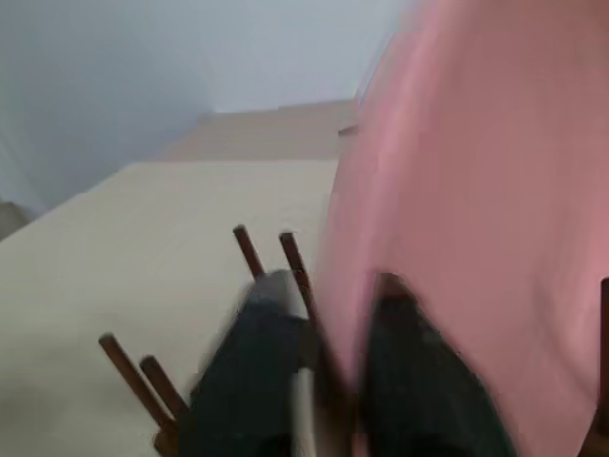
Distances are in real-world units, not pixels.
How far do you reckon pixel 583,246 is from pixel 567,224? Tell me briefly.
Estimated: 1.8 centimetres.
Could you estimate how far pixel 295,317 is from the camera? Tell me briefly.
I'd say 6.9 centimetres.
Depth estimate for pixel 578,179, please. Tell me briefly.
Pixel 578,179 sits about 19.1 centimetres away.
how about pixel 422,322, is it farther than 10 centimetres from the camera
no
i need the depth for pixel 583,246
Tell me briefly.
Roughly 20.3 centimetres from the viewpoint.
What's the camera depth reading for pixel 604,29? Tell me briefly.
Pixel 604,29 sits about 16.1 centimetres away.
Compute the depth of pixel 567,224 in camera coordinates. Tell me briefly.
It's about 19.2 centimetres away.
